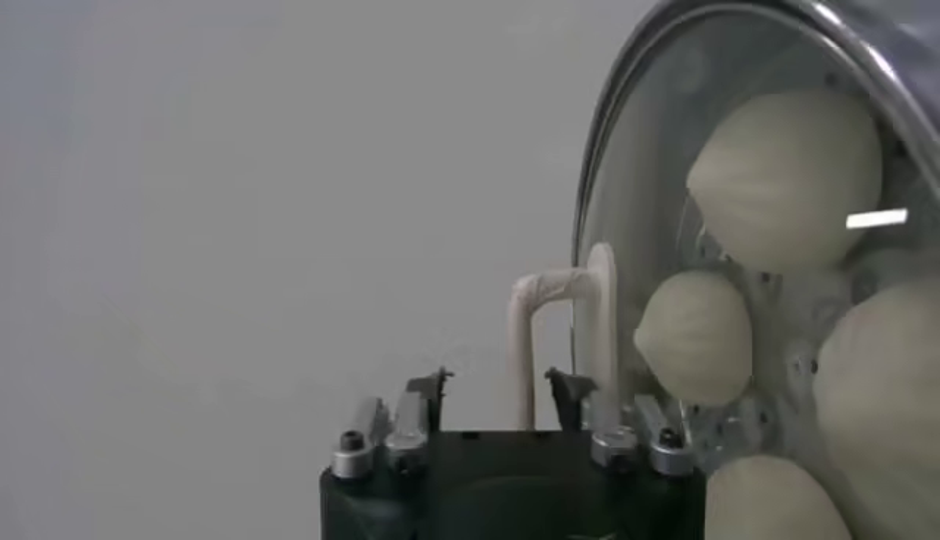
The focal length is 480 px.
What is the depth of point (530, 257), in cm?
54.1
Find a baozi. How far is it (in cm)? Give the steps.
Pixel: (693, 330)
Edge pixels: (693, 272), (693, 402)
Span in the image = 402 − 272 = 130 px
Actual span ≈ 7.5 cm
Depth = focal length × actual span / span in the image = 480 × 7.5 / 130 = 27.7 cm
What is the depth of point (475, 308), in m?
0.530
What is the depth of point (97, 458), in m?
0.471
